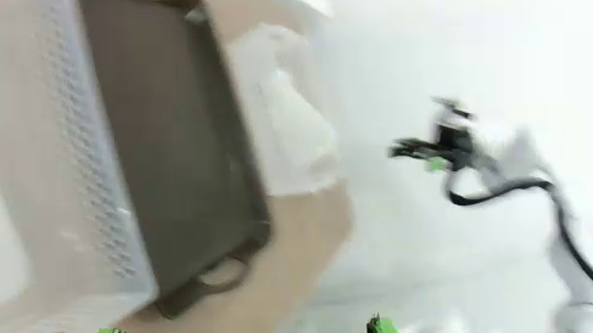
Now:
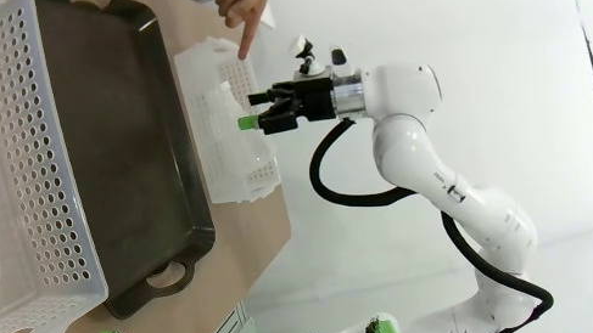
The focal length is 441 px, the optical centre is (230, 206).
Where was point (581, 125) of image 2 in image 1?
out of view
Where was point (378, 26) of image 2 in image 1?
[437, 12]
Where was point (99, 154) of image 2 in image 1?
[147, 146]
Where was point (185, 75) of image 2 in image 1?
[239, 64]
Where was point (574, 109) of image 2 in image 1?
out of view
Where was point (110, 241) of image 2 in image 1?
[160, 237]
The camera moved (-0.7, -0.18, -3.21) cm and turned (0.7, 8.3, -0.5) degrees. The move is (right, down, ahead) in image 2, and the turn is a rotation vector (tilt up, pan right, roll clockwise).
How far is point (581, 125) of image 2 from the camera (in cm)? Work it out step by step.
In image 1: out of view, so can't triangulate
Depth: about 141.3 cm
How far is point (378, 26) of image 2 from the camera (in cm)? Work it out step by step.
In image 1: (437, 12)
Lens distortion: too large to triangulate
Depth: about 153.9 cm
